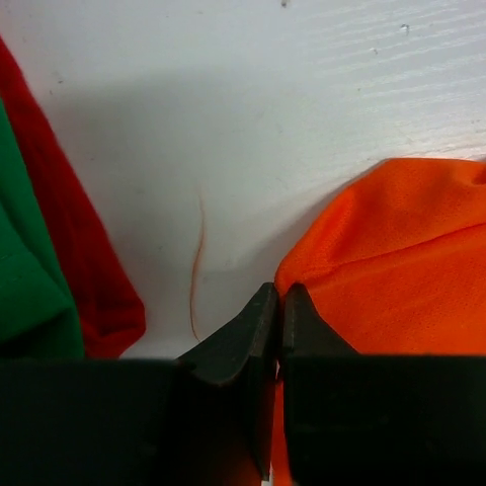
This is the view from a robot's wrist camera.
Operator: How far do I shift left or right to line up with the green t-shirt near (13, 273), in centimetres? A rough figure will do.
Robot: left by 6 cm
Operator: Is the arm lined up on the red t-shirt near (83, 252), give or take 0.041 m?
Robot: no
